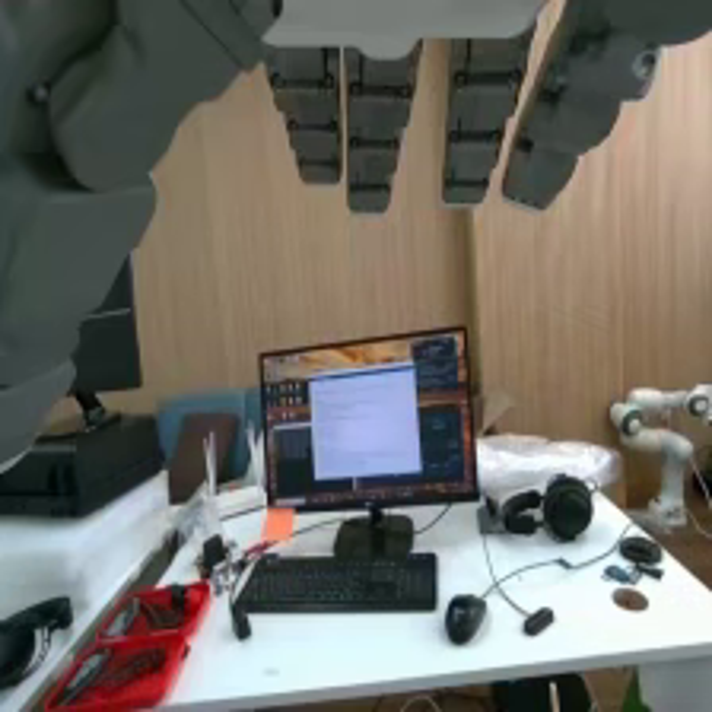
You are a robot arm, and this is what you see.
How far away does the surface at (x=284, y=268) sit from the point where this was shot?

Approx. 271.4 cm

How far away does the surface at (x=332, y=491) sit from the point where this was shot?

Approx. 109.6 cm

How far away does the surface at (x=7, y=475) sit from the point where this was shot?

Approx. 109.9 cm

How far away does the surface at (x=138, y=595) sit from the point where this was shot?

Approx. 97.1 cm

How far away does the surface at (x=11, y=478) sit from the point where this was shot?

Approx. 109.6 cm

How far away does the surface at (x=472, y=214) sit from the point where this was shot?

Approx. 247.8 cm

